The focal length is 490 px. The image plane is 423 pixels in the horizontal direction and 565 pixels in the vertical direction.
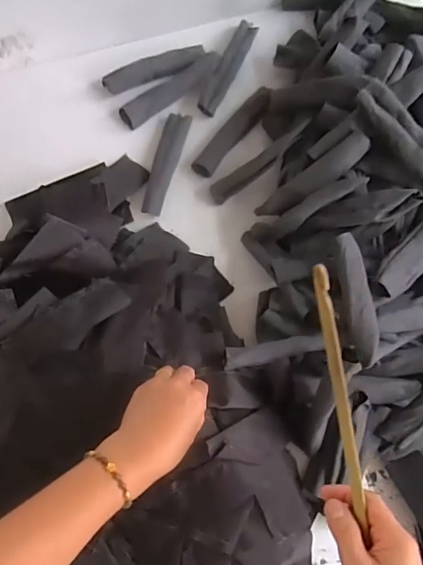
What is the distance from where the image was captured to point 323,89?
63.9 cm

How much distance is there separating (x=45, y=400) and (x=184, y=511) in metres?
0.19

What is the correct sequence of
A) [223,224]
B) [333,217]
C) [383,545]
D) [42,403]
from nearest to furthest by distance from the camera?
[383,545], [42,403], [333,217], [223,224]

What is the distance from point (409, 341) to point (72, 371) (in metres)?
0.41

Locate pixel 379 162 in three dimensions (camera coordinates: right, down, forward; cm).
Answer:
(20.0, -14.1, 62.1)

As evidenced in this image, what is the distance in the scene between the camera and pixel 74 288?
0.60 meters

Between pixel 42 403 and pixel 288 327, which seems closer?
pixel 42 403

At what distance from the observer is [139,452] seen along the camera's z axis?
426 millimetres

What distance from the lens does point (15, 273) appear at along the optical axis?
57.6cm

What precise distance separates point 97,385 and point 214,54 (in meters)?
0.50

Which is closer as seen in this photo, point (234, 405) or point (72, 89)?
point (234, 405)

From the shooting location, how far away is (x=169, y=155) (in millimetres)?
691

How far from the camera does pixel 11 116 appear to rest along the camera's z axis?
71.7cm

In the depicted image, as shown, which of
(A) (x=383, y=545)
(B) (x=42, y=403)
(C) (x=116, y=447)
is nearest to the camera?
(A) (x=383, y=545)

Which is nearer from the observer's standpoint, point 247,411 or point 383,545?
point 383,545

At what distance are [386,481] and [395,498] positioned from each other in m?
0.02

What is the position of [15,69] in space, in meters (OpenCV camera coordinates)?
(-0.290, -0.310, 0.729)

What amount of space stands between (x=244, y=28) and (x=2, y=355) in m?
0.57

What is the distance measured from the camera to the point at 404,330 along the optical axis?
22.79 inches

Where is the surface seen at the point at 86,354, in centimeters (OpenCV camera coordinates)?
(-14.4, 8.3, 54.4)

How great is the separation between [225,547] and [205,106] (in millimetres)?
566

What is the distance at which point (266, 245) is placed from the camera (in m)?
0.65

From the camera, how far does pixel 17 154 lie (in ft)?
2.31
